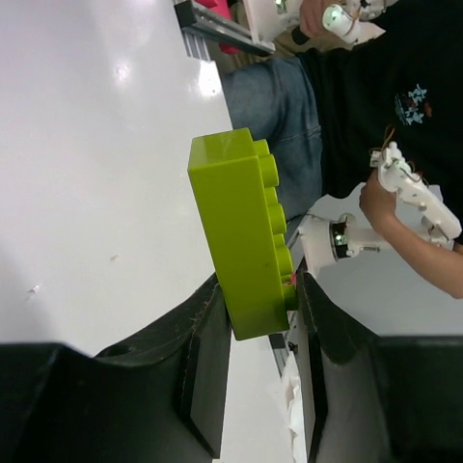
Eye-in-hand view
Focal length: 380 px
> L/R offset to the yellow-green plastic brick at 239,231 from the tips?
Should be 0.6 cm to the left.
